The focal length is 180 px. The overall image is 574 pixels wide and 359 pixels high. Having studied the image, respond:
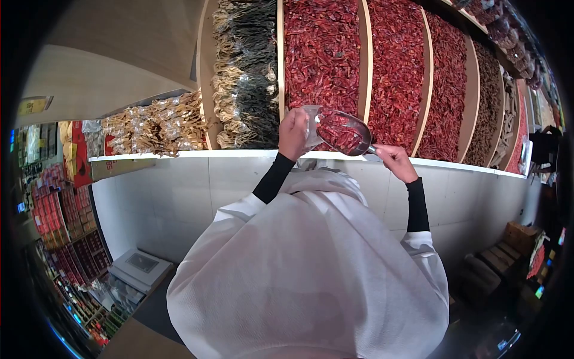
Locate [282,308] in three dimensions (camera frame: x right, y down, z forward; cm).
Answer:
(-1.0, 14.3, 16.7)

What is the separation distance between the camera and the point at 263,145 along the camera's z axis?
0.68 metres

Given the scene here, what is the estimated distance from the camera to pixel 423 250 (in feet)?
1.12

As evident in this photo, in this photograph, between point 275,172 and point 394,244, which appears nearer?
point 394,244

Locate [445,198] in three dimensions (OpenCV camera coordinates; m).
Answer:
(1.867, 0.227, 1.639)

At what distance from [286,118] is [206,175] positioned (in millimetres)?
1401

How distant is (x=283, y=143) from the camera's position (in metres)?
0.40

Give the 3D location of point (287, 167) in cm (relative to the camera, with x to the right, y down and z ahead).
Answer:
(-0.9, -2.7, 42.0)

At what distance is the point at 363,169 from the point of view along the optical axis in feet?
4.97

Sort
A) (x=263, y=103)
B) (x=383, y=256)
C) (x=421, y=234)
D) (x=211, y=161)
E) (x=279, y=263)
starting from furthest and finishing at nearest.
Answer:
1. (x=211, y=161)
2. (x=263, y=103)
3. (x=421, y=234)
4. (x=383, y=256)
5. (x=279, y=263)

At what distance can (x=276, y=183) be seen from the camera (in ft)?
1.38

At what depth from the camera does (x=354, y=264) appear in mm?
219

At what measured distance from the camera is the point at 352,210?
39.5cm

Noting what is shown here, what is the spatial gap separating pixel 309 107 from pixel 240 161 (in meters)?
1.37

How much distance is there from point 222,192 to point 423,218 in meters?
1.65

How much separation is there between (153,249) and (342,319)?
8.661ft

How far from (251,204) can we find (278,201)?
61 mm

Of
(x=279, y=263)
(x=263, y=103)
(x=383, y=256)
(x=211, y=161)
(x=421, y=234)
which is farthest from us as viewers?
(x=211, y=161)

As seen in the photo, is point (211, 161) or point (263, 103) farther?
point (211, 161)

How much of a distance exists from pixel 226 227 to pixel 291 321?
244 millimetres

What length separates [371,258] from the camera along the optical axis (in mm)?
250

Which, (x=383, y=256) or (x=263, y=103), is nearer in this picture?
(x=383, y=256)

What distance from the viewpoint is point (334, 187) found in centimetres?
52.6
